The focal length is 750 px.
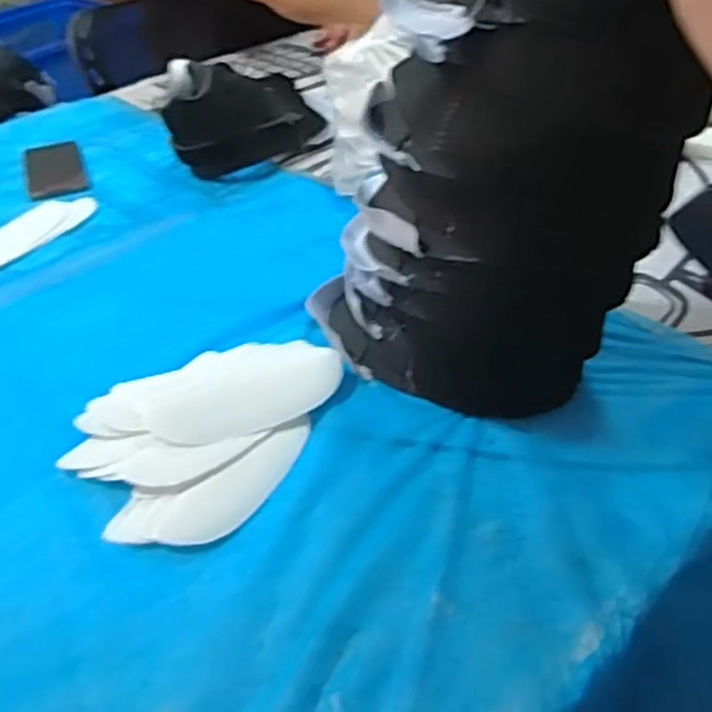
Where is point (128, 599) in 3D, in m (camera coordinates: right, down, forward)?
(-0.160, 0.174, 0.538)

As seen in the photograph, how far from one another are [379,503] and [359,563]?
0.058 metres

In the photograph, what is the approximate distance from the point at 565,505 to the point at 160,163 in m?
0.803

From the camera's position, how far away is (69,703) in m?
0.478

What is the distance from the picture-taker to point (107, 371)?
723 millimetres

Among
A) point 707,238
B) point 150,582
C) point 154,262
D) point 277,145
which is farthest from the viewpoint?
point 277,145

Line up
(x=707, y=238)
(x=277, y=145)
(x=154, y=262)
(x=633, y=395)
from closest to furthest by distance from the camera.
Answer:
(x=707, y=238)
(x=633, y=395)
(x=154, y=262)
(x=277, y=145)

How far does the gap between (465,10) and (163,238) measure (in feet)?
1.769

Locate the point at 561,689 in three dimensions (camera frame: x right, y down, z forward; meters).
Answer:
(0.129, 0.209, 0.446)

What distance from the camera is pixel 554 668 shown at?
1.500 feet

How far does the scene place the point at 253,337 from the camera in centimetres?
75.5

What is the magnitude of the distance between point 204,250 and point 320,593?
493mm

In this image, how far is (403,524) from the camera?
0.559 metres

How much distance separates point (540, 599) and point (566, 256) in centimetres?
27.7

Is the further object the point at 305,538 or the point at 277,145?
the point at 277,145

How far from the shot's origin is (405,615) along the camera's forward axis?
49.3 cm

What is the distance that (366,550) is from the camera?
54.3 cm

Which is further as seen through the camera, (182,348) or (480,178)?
(182,348)

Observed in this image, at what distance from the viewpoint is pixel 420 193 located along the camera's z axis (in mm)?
617

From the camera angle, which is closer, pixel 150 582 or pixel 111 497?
pixel 150 582

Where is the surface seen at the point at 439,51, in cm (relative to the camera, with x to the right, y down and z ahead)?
(6.2, -22.0, 55.9)

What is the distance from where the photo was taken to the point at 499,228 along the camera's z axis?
2.028 feet

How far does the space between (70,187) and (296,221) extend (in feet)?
1.135
